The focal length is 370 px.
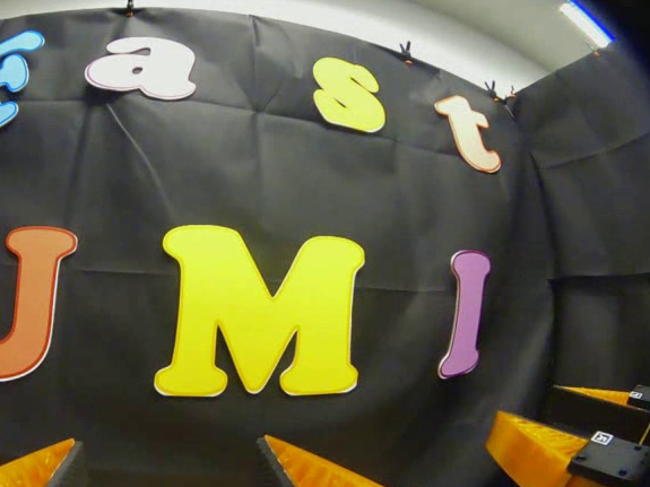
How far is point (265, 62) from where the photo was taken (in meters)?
0.689

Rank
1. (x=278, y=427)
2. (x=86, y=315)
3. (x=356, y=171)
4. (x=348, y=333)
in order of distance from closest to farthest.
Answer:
(x=86, y=315) < (x=278, y=427) < (x=348, y=333) < (x=356, y=171)

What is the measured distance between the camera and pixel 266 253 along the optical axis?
0.577 m

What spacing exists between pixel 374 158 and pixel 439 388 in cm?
52.7

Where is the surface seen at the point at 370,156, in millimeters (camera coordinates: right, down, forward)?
(101, -196, 715)

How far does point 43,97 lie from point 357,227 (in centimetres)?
64.8

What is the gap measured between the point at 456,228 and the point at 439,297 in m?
0.178

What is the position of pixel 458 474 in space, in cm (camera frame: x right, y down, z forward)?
(40.7, 58.9, 69.7)

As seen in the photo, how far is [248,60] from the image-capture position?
2.218ft

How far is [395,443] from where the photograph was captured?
615mm

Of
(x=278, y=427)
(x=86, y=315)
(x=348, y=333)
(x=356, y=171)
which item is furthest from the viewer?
(x=356, y=171)

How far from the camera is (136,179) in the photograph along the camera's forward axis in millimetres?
524

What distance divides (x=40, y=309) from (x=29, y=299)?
2.4 cm

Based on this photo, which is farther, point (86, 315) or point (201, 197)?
point (201, 197)

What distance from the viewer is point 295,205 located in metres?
0.619

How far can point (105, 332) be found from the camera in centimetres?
43.8

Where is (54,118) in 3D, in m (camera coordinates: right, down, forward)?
(-0.448, -0.289, 0.488)

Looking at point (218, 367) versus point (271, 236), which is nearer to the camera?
point (218, 367)

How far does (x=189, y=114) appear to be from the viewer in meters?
0.590

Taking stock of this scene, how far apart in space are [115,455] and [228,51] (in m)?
0.901

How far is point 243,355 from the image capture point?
512mm

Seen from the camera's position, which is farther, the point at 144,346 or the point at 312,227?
the point at 312,227

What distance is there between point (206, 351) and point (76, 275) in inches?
9.58
